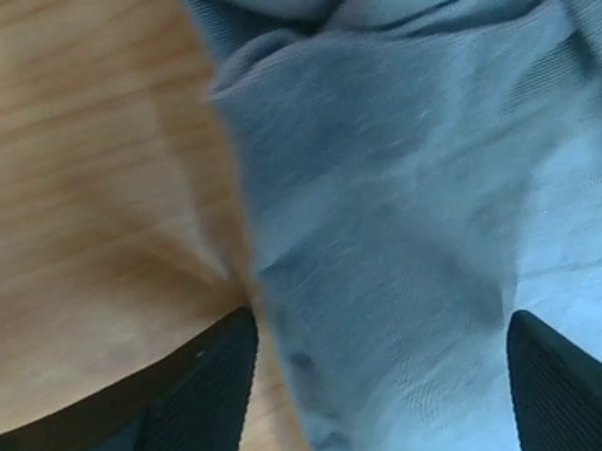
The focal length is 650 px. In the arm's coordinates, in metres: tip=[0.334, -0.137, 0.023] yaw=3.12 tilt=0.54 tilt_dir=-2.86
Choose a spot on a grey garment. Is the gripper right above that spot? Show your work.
Grey garment: pixel (543, 70)
Going straight down, the gripper lands at: (377, 320)
Gap right in the picture ≈ 0.035 m
Gap up in the picture ≈ 0.056 m
Picture right, in the arm's axes = (cos(yaw), sin(yaw)) = (cos(3.12), sin(3.12)) = (-1.000, 0.022)
Picture up, in the arm's axes = (-sin(yaw), cos(yaw)) = (-0.022, -1.000)
Move = gap right × picture right + gap up × picture up = 0.035 × (-1.000, 0.022) + 0.056 × (-0.022, -1.000) = (-0.036, -0.055) m
Target = tip + move = (0.334, -0.137) + (-0.036, -0.055) = (0.298, -0.192) m
Length of the move = √((-0.036)² + (-0.055)²) = 0.066 m
Lined up (within 0.02 m)? 0.066 ≥ 0.02, so no
